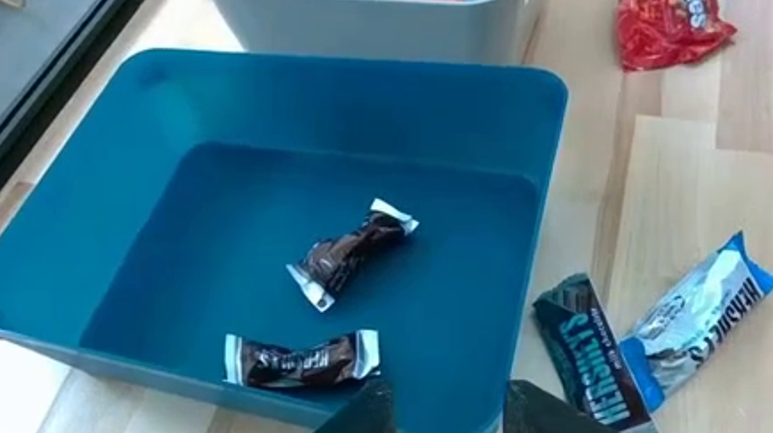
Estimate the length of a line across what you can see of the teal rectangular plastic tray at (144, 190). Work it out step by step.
True size ≈ 25.6 cm
Edge pixels: (48, 168), (530, 274)
Size in pixels = √((530 − 48)² + (274 − 168)²) = 494 px
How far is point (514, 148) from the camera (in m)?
0.315
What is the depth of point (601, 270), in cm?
29.2
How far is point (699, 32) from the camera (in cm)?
34.8
